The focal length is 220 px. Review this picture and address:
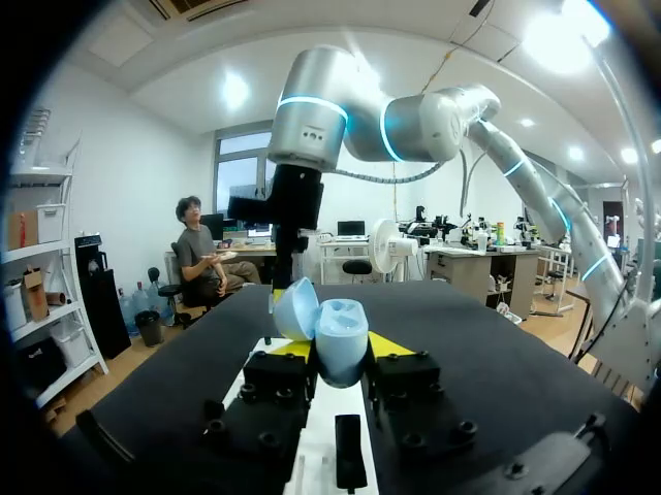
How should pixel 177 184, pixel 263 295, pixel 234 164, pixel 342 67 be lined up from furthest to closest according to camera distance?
pixel 234 164, pixel 177 184, pixel 263 295, pixel 342 67

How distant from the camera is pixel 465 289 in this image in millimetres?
1374

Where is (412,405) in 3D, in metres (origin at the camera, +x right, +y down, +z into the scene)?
(0.027, 0.058, 0.064)

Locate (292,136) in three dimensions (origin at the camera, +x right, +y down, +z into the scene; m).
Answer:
(-0.055, -0.133, 0.221)

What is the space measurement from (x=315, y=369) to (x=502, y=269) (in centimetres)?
199.7

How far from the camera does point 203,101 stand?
172.3 centimetres

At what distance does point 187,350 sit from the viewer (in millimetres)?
273

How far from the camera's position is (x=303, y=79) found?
0.20m

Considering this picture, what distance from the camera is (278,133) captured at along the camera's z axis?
226 mm

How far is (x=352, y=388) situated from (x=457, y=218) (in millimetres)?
2964

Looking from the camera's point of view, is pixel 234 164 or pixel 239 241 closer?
pixel 239 241

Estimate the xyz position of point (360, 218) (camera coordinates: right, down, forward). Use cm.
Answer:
(27.1, -45.2, 283.9)

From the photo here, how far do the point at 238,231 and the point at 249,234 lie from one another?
0.61m

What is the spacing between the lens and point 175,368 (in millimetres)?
216

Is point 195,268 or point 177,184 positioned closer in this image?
point 195,268

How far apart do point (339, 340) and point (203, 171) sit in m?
3.64

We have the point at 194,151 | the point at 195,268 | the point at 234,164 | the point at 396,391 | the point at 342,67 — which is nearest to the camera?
the point at 396,391

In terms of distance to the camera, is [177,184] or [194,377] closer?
[194,377]

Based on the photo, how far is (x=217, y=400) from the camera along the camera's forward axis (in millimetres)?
179

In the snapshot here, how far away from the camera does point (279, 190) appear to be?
241mm

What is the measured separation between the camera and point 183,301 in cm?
147.1

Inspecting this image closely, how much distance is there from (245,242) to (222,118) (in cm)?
180.8

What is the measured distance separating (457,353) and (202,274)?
5.722ft
